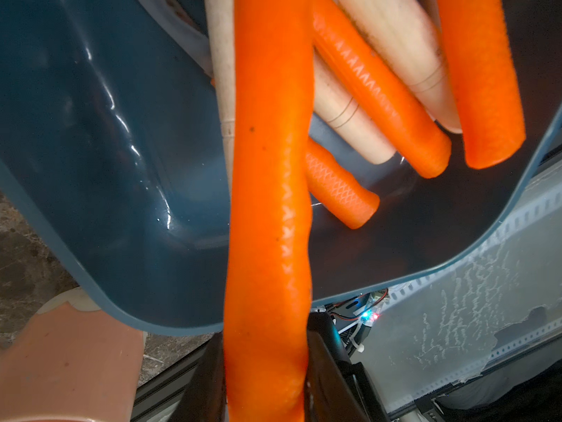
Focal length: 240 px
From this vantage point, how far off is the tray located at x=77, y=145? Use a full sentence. The estimated depth of the tray located at x=77, y=145 from the camera is 105 mm.
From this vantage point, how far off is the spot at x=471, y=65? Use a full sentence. The estimated depth of the spot at x=471, y=65 from the camera is 110 mm.
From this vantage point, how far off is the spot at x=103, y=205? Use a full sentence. The estimated depth of the spot at x=103, y=205 from the camera is 116 mm.
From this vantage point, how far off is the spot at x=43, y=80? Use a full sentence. The estimated depth of the spot at x=43, y=80 from the camera is 91 mm.
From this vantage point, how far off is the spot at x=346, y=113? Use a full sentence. The estimated depth of the spot at x=346, y=113 from the camera is 135 mm.
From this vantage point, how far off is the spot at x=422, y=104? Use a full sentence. The estimated depth of the spot at x=422, y=104 from the camera is 137 mm.
